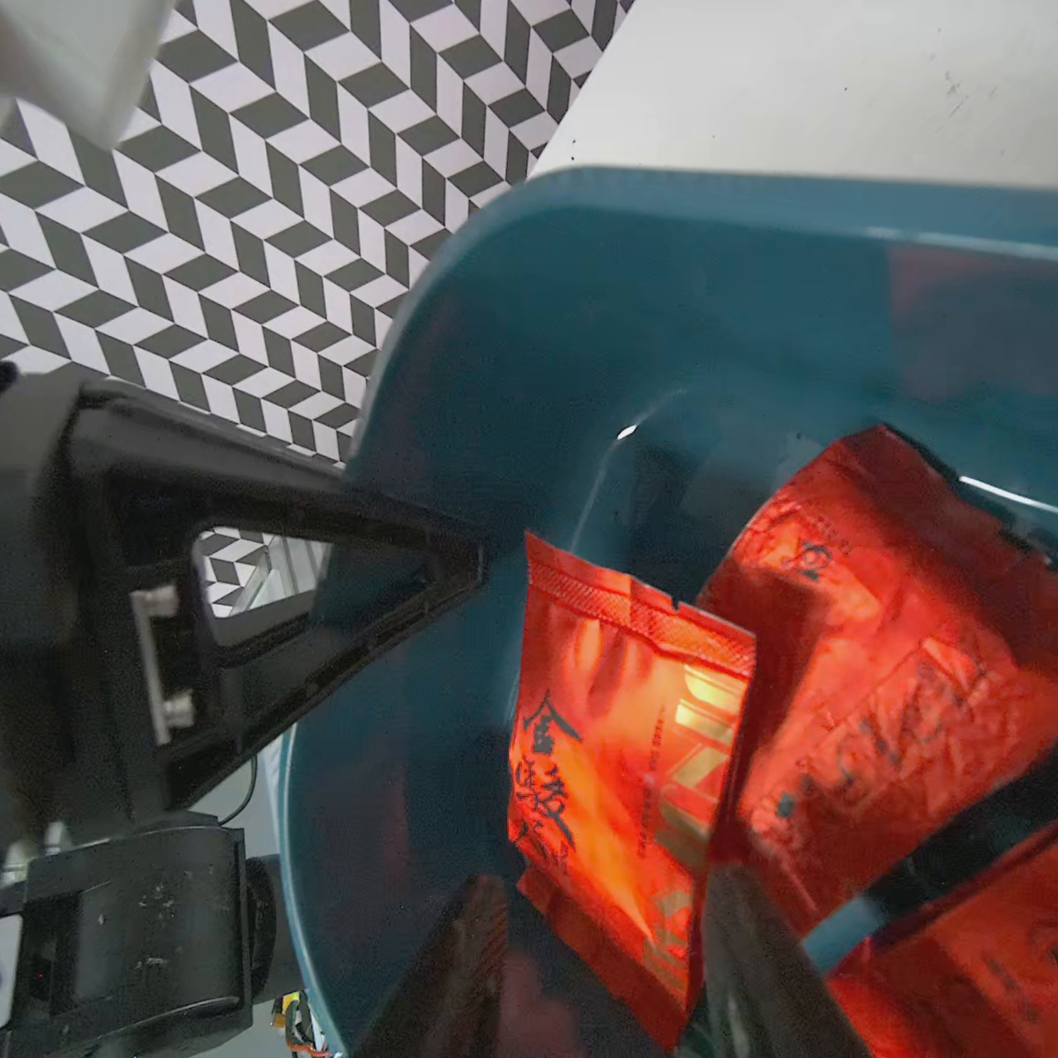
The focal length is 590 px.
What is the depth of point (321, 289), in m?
0.401
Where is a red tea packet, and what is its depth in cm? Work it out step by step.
Pixel: (637, 670)
Edge pixels: (608, 987), (642, 583)
Size in the image = √((642 - 608)² + (987 - 583)²) = 405 px
True size ≈ 8.8 cm
Depth = focal length × true size / size in the image = 590 × 8.8 / 405 = 12.8 cm
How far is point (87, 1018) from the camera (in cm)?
20.9
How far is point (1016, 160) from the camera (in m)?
0.188
